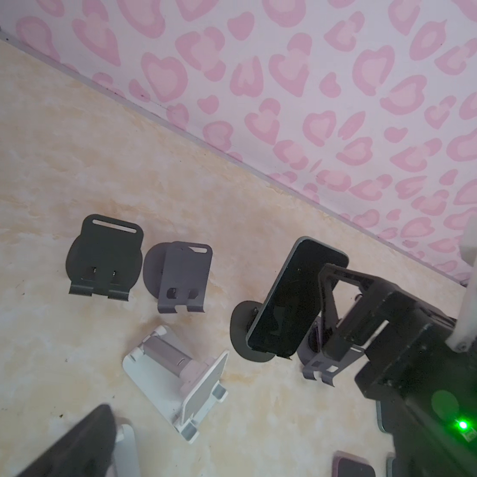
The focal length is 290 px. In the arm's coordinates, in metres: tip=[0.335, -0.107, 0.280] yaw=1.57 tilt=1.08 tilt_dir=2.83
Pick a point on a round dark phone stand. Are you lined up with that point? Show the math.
Round dark phone stand: pixel (246, 312)
Spot straight below the gripper: (120, 435)
Offset right in the picture ≈ 0.140 m
Offset up in the picture ≈ 0.148 m
Picture right, in the arm's axes = (cos(yaw), sin(yaw)) = (cos(1.57), sin(1.57)) = (0.001, 1.000)
Picture up, in the arm's axes = (-sin(yaw), cos(yaw)) = (-1.000, 0.001)
Move = offset right × picture right + offset up × picture up = 0.140 × (0.001, 1.000) + 0.148 × (-1.000, 0.001) = (-0.148, 0.140) m
Target = tip + move = (0.335, -0.107) + (-0.148, 0.140) = (0.187, 0.033) m
Length of the move = √((-0.148)² + 0.140²) = 0.204 m
Lined up (within 0.02 m)? 0.204 ≥ 0.02, so no
